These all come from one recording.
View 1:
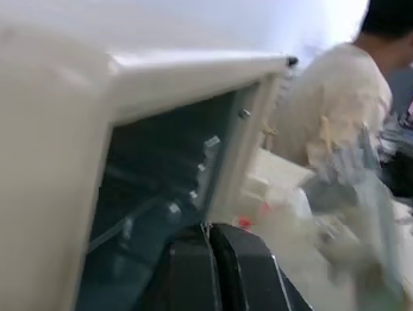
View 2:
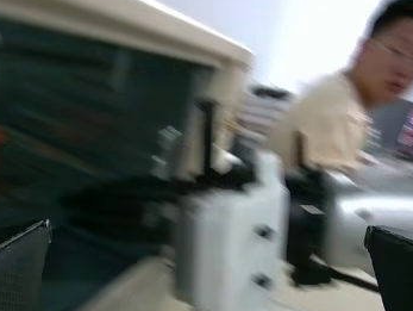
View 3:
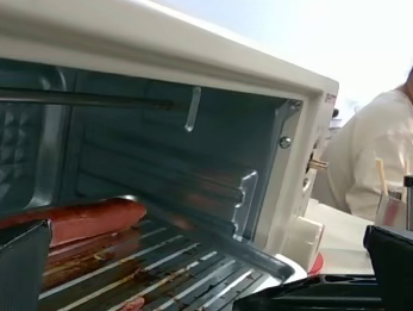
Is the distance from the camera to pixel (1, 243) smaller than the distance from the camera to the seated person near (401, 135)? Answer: yep
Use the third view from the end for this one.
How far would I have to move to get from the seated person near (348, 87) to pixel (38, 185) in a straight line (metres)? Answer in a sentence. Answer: The distance from the seated person near (348, 87) to pixel (38, 185) is 1.021 m.
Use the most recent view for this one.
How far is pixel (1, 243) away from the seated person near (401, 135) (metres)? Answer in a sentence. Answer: Pixel (1, 243) and the seated person near (401, 135) sit about 1.128 m from each other.
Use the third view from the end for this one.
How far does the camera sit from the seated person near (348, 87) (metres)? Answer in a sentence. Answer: The distance between the lens and the seated person near (348, 87) is 1.051 m.
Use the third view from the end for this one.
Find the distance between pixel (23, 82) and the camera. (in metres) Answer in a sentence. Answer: The camera's distance to pixel (23, 82) comes out to 0.103 m.
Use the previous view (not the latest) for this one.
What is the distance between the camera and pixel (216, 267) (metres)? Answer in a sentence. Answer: The distance from the camera to pixel (216, 267) is 0.182 m.
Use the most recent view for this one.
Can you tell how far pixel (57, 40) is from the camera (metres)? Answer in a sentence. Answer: Along the camera's viewing axis, pixel (57, 40) is 0.112 m out.
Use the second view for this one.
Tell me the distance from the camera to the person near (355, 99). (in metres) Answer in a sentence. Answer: From where the picture was taken, the person near (355, 99) is about 1.152 m away.
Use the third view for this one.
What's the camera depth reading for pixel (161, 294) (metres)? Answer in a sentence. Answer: Looking through the camera, pixel (161, 294) is about 0.257 m away.
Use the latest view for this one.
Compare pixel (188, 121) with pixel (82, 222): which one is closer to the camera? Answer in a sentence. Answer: Between pixel (188, 121) and pixel (82, 222), the one more in the foreground is pixel (82, 222).
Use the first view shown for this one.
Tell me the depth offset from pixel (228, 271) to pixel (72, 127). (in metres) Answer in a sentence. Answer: From the camera, pixel (72, 127) is more distant than pixel (228, 271) by 0.029 m.
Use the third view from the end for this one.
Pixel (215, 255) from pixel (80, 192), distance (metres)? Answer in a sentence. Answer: Between pixel (215, 255) and pixel (80, 192), the distance is 0.037 m.
